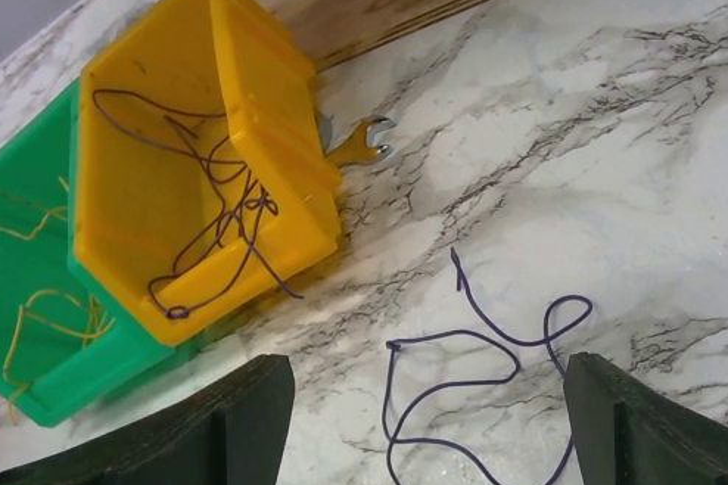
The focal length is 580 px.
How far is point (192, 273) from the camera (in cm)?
29.4
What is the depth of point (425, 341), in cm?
28.4
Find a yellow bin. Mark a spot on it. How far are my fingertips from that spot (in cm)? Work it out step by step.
Where the fingertips would meet: at (428, 370), depth ≈ 14.9 cm
Yellow bin: at (239, 53), depth ≈ 28.3 cm
Ahead = object depth − fingertip depth = 28.3 − 14.9 = 13.4 cm
Right of the fingertips ≈ -9.9 cm
Down from the fingertips ≈ -13.8 cm
Distance = √(ahead² + right² + down²) = √(13.4² + (-9.9)² + (-13.8)²) = 21.6 cm
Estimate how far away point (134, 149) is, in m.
0.35
